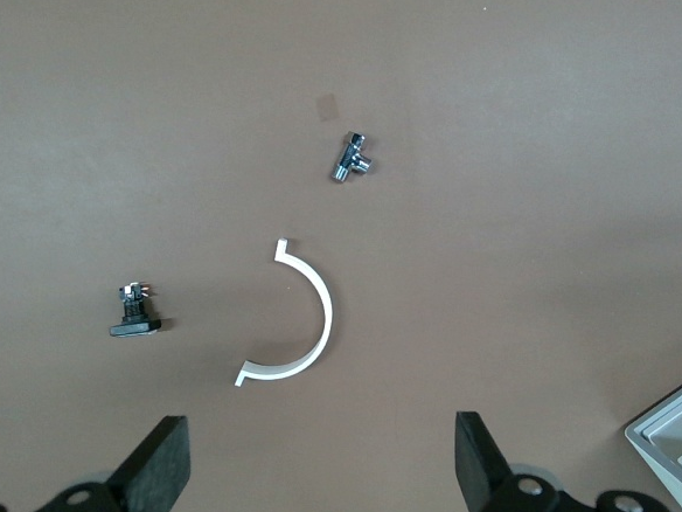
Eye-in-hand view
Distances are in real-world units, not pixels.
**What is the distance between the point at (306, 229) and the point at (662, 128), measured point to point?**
44.5 centimeters

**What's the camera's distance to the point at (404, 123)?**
53.5 centimeters

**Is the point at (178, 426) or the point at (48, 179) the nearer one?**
The point at (178, 426)

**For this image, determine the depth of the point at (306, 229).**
55.7 centimeters

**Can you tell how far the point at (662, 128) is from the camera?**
52.5 centimeters

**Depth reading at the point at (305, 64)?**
52.9 centimeters

